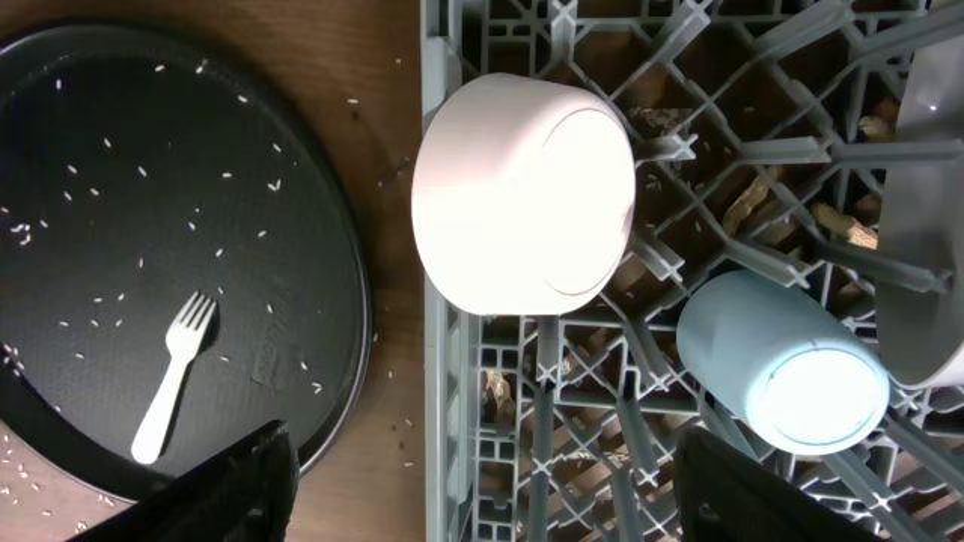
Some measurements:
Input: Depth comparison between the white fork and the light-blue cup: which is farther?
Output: The white fork is further.
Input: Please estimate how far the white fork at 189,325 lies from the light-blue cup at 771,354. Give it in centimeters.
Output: Roughly 37.3 centimeters in a straight line.
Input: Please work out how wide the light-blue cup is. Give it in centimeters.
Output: Around 6.1 centimeters across.
